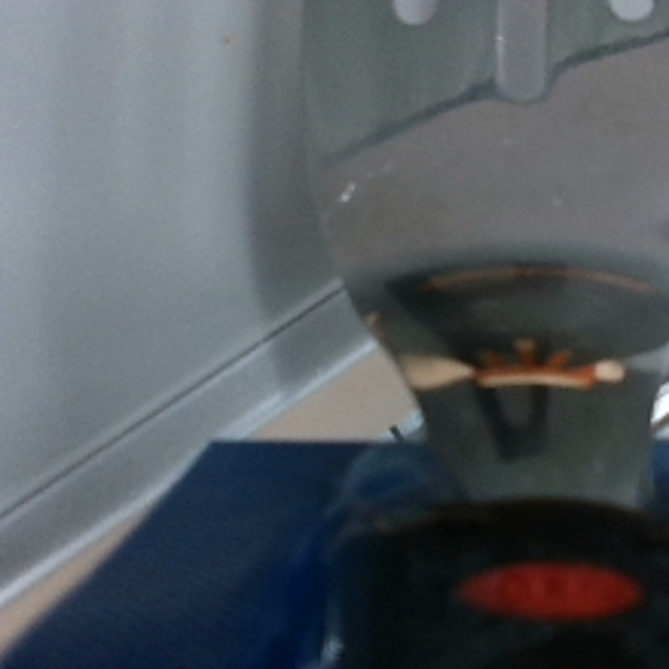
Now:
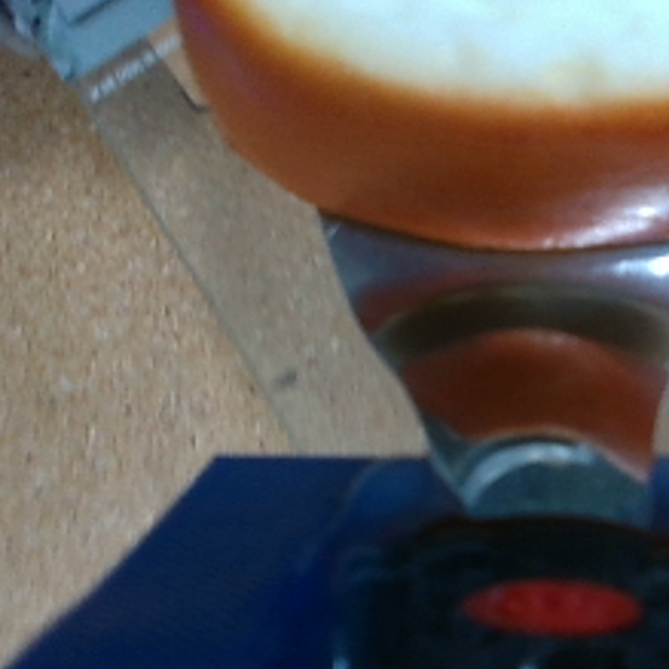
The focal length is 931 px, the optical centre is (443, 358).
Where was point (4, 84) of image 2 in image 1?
out of view
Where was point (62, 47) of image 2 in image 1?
out of view
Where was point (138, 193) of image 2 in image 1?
out of view
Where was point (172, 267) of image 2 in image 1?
out of view
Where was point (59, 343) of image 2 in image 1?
out of view
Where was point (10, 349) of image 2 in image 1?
out of view
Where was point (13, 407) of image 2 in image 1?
out of view
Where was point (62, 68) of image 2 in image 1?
out of view
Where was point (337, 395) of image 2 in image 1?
out of view
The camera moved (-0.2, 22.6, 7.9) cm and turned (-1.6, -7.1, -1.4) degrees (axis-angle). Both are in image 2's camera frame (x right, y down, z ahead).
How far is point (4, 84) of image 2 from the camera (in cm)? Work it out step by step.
In image 1: out of view, so can't triangulate
Depth by eye ≈ 28.4 cm
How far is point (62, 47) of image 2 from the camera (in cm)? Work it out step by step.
In image 1: out of view, so can't triangulate
Depth by eye ≈ 20.3 cm
